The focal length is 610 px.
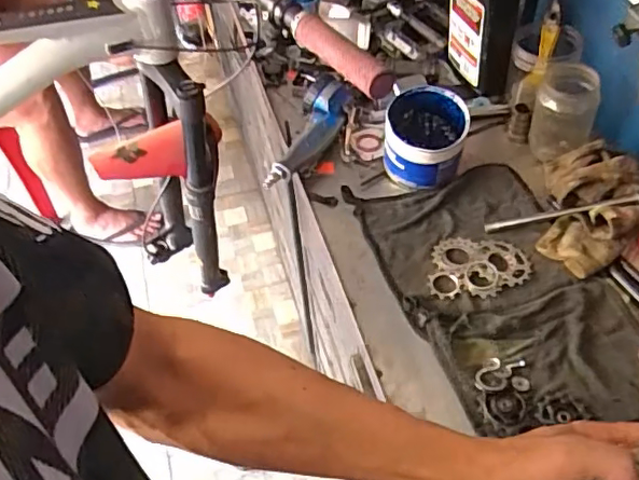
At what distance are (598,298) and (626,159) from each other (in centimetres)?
16.7

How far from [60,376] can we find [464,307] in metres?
0.47

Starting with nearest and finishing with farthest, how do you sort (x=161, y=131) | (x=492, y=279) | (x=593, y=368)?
(x=593, y=368) → (x=492, y=279) → (x=161, y=131)

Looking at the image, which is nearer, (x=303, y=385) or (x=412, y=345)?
(x=303, y=385)

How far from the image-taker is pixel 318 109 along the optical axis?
82.7 centimetres

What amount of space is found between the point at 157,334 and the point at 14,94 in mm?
567

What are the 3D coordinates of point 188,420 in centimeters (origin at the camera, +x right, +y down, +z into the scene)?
(-8.6, 11.8, 41.1)

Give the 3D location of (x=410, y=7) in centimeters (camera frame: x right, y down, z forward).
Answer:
(14.3, -36.7, 93.9)

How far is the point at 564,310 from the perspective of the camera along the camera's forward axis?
644 millimetres

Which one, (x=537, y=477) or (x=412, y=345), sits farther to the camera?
(x=412, y=345)

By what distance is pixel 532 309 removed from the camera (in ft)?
2.13

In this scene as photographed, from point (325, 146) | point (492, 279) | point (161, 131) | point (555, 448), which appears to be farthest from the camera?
point (161, 131)

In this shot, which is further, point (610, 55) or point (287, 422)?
point (610, 55)

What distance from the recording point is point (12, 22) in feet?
2.41

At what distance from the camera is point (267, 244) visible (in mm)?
1866

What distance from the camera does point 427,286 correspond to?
2.239ft

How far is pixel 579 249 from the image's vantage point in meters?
0.68

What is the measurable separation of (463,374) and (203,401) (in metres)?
0.30

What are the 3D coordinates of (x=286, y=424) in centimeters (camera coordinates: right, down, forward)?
(-2.1, 12.1, 40.7)

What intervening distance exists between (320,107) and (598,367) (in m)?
0.47

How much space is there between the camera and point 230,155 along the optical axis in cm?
210.3

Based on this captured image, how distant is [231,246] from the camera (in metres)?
1.78

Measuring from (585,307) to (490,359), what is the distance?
0.404 feet
